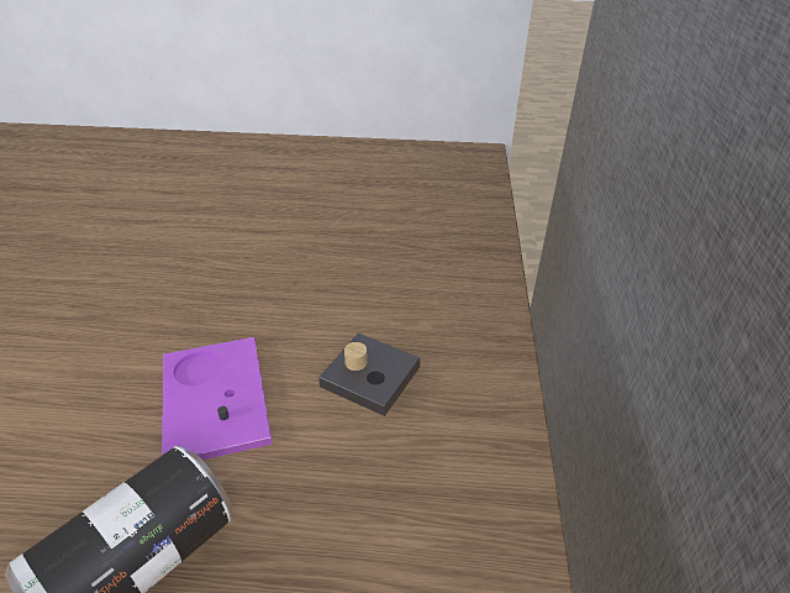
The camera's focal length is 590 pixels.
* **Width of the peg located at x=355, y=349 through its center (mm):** 20
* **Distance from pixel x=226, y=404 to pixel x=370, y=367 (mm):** 129
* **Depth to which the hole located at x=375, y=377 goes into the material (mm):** 9
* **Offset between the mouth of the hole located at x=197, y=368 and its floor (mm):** 5
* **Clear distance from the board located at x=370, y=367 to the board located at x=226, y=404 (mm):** 49
